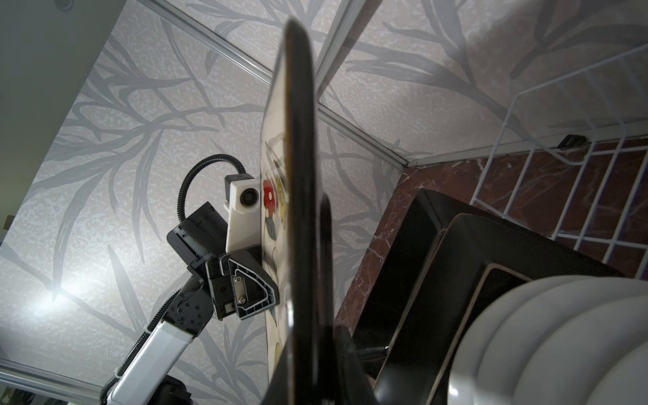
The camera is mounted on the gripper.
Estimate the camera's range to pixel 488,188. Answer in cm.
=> 44.4 centimeters
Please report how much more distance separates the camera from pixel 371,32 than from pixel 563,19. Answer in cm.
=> 14.2 centimeters
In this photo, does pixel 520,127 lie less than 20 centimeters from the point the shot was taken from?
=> No
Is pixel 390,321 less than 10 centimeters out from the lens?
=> No
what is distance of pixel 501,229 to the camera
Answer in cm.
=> 20.2 centimeters
